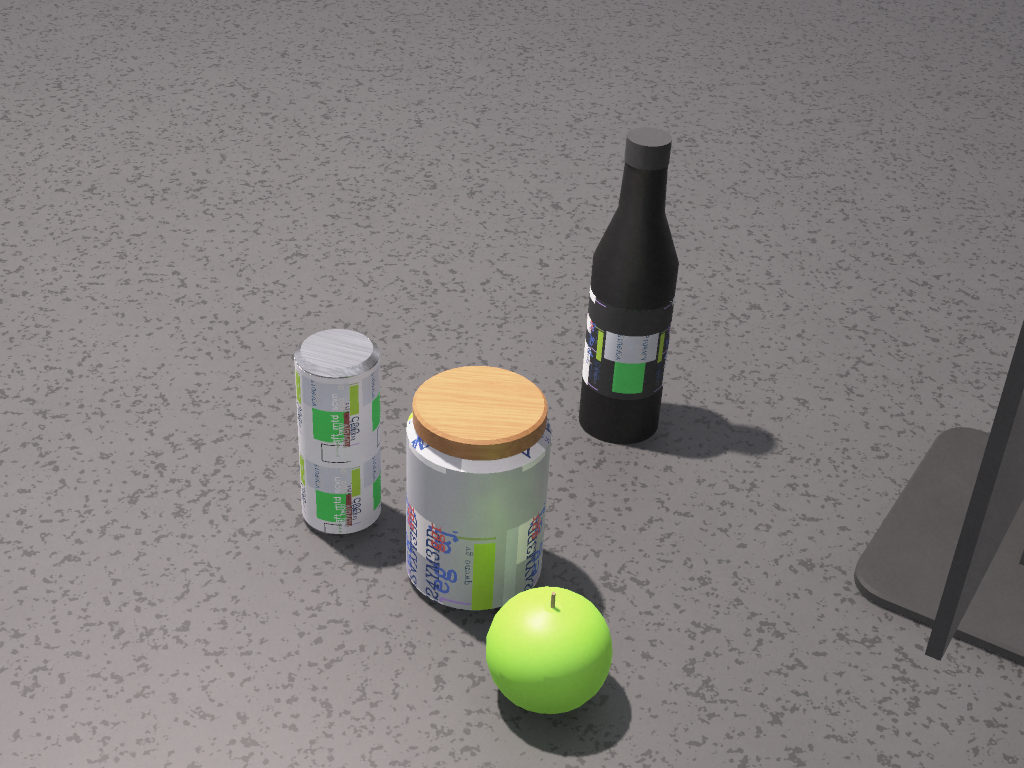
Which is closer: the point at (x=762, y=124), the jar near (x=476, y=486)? the jar near (x=476, y=486)
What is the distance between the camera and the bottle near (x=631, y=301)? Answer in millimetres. 961 millimetres
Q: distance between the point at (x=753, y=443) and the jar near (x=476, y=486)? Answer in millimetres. 300 millimetres
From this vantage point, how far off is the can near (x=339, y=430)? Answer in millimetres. 878 millimetres
